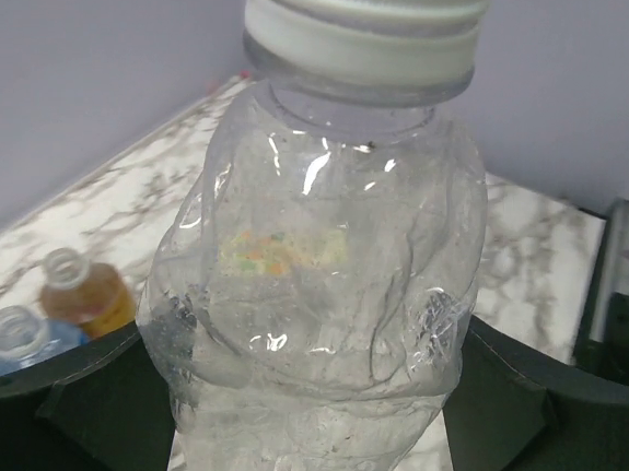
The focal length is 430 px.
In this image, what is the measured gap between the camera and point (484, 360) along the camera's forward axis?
0.093 m

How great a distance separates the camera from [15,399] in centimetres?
6.4

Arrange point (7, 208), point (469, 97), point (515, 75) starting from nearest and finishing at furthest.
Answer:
point (7, 208), point (515, 75), point (469, 97)

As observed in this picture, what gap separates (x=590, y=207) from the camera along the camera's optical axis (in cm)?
70.7

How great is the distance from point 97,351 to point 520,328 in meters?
0.532

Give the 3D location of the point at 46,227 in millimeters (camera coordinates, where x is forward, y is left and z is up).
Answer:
(604, 371, 10)

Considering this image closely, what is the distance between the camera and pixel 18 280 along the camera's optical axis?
0.544m

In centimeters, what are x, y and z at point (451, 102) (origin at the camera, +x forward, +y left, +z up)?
(73.0, -23.4, 22.8)

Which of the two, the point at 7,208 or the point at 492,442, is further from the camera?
the point at 7,208

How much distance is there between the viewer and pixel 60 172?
25.52 inches

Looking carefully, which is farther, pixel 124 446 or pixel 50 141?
pixel 50 141

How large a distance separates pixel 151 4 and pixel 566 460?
0.774 meters

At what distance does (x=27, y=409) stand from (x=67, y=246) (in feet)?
1.937

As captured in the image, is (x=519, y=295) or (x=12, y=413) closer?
(x=12, y=413)

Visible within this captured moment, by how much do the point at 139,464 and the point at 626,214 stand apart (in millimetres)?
777

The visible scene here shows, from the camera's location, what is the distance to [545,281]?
1.875 ft

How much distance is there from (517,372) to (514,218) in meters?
0.635

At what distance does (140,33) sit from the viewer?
0.672m

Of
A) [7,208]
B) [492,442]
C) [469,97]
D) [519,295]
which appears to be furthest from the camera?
[469,97]

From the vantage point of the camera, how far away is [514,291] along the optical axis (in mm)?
558

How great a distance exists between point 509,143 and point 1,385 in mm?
773

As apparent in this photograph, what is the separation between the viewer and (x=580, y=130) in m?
0.643

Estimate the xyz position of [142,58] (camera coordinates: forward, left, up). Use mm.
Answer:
(694, 271, 279)
